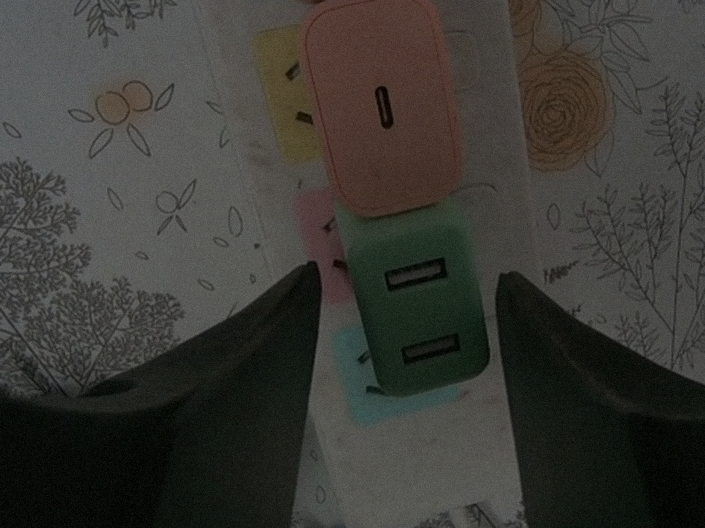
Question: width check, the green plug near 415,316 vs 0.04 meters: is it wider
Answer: no

